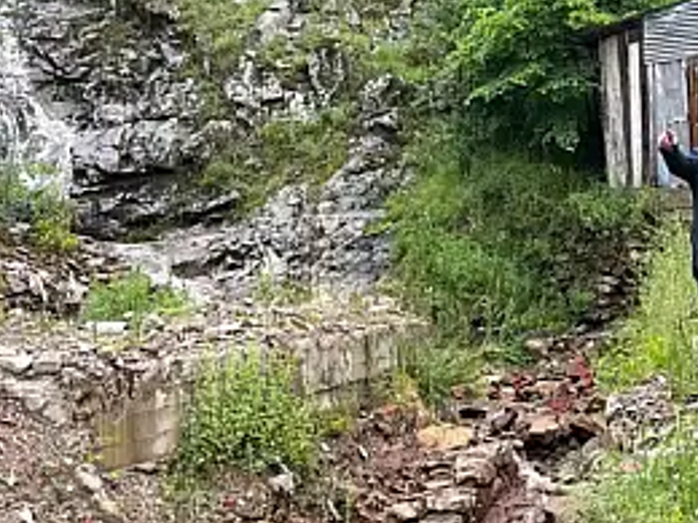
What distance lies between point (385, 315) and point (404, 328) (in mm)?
233

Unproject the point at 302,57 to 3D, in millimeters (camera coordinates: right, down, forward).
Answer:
(-858, -3862, 23353)

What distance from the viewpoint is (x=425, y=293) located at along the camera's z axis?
54.0ft

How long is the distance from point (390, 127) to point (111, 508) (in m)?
14.4

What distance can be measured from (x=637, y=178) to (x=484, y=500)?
31.0 ft

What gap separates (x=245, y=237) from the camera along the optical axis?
2009cm

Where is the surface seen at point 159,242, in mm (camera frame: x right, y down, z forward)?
(-2919, -331, 20307)

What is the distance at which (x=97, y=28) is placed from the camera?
79.9 feet

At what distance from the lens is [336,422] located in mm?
10453

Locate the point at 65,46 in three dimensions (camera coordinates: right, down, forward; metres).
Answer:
(-5.14, -4.02, 23.71)

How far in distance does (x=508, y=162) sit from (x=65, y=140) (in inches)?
308

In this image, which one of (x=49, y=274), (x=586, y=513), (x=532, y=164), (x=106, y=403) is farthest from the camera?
(x=532, y=164)

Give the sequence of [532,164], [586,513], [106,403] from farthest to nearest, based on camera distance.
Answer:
[532,164], [106,403], [586,513]

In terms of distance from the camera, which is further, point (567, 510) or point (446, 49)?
point (446, 49)

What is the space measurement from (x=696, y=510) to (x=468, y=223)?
13049 millimetres

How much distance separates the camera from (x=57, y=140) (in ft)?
71.7

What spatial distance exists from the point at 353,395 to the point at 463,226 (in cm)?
751

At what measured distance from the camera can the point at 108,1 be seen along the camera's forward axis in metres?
25.1

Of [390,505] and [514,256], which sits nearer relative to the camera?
[390,505]

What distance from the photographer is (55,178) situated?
780 inches

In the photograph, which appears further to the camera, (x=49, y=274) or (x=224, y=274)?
(x=224, y=274)

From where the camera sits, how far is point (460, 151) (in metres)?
19.4

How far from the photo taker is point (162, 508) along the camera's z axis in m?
8.20
